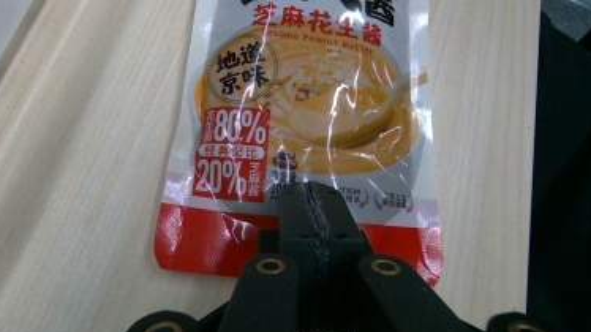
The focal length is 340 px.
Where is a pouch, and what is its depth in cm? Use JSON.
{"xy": [305, 119], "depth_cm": 11.1}
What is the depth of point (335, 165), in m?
0.113
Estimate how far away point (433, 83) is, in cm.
14.1
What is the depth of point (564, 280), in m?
0.196
